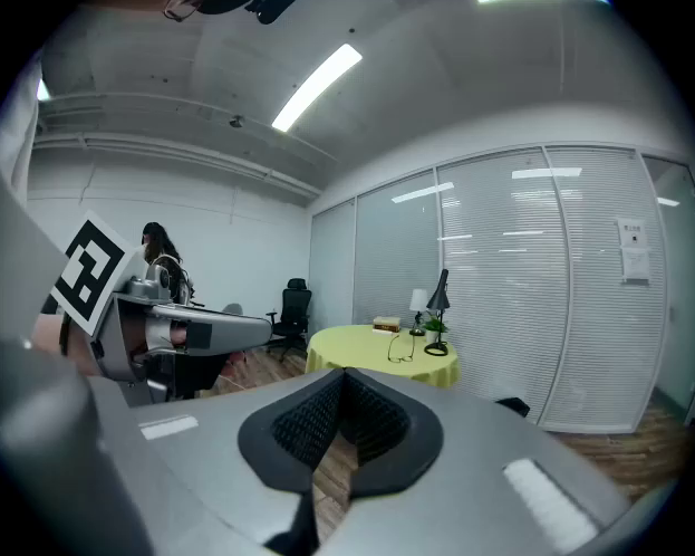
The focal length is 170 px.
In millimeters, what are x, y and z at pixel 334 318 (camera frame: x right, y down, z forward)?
(-197, 600, 2422)

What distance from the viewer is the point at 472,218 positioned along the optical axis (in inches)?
49.57

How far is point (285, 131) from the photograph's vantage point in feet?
5.712

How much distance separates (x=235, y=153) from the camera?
2.007 m

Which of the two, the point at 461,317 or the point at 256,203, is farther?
the point at 256,203

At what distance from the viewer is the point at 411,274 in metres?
1.667

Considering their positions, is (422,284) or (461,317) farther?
(422,284)

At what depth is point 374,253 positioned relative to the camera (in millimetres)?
2006

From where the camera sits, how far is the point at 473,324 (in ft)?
3.969

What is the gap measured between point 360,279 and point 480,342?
1456mm

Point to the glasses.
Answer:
(395, 360)

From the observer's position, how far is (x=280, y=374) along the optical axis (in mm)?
1755

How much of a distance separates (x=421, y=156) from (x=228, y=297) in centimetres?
313.4

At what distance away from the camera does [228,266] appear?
2180 mm

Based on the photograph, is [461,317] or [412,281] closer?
[461,317]

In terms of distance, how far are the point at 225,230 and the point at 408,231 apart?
2.521 meters

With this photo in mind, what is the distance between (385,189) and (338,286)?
144.6 centimetres

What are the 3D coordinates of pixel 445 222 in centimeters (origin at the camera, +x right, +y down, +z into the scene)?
(93.5, -53.0, 143.6)
